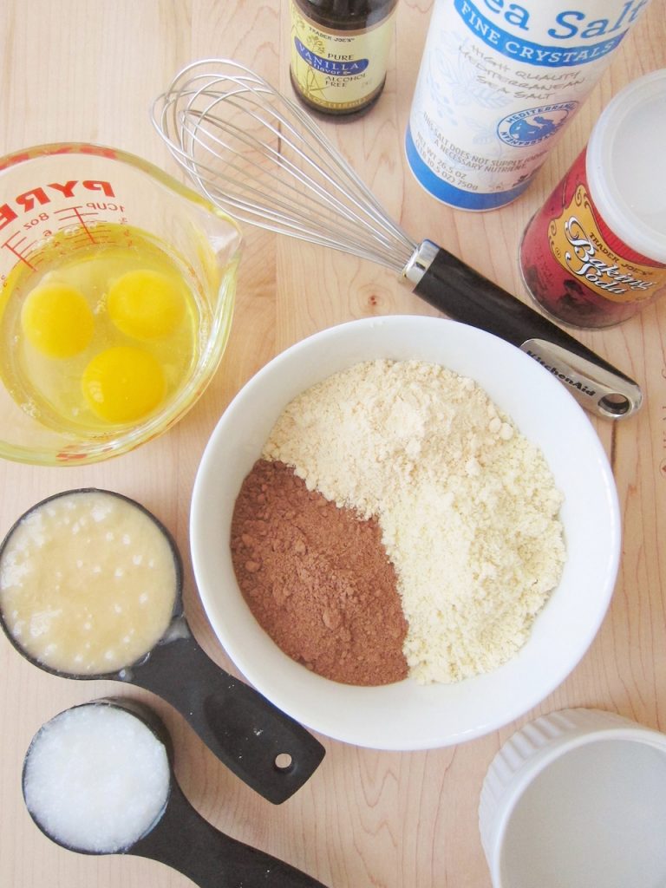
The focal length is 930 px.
<question>Find the true width of the white ceramic bowl located at <410, 699>. Round it.</question>
<answer>It's about 18 centimeters across.</answer>
<question>Looking at this picture, how long is the cocoa powder? Round it.</question>
<answer>It measures roughly 11 centimeters.</answer>
<question>Width across the cocoa powder, please. Round it.</question>
<answer>It measures about 7 centimeters.</answer>
